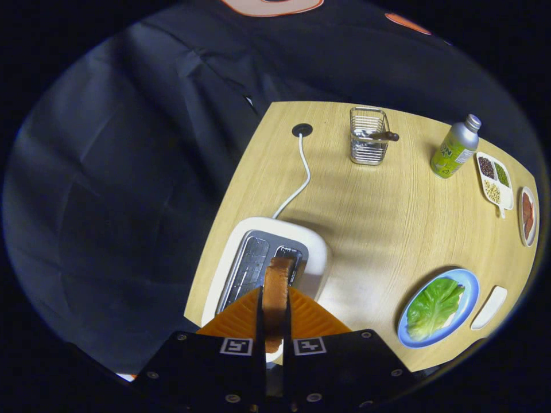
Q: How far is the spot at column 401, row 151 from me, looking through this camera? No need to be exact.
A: 36 cm
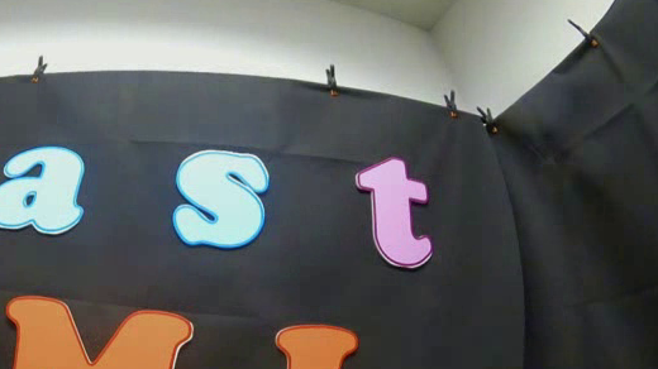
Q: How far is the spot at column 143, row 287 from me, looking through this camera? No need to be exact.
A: 69 cm
